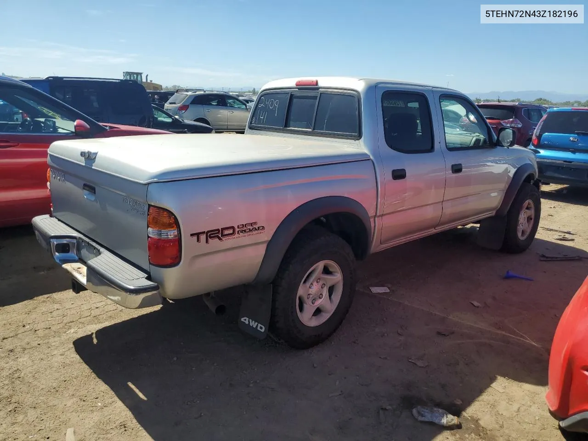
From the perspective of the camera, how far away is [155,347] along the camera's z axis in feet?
11.3

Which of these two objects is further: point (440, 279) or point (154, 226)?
point (440, 279)

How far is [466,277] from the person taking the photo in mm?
5047

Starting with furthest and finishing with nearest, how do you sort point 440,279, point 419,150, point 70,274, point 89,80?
point 89,80
point 440,279
point 419,150
point 70,274

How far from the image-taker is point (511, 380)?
3232mm

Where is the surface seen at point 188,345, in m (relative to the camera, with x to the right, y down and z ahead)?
(-0.78, 0.92, 3.48)

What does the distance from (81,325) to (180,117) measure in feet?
43.8

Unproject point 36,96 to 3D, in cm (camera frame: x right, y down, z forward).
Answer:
(-290, -140, 530)

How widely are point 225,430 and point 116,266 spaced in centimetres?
114

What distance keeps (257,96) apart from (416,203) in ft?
6.62

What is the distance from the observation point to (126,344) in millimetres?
3459

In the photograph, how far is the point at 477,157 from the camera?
4781 mm

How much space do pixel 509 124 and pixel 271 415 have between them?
37.2ft

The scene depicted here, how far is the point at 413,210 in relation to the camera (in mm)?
4117

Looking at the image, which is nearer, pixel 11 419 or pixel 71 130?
pixel 11 419

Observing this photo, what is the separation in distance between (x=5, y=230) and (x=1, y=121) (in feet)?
4.45

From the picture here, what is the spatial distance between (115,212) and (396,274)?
314 cm

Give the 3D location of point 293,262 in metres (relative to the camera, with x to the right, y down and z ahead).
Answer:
(0.00, 0.28, 3.13)

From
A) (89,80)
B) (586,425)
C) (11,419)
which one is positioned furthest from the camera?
(89,80)

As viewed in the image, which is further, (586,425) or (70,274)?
(70,274)

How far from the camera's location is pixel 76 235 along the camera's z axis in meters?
3.23

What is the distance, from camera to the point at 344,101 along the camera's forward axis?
4.00 metres

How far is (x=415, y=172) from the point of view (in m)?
4.03
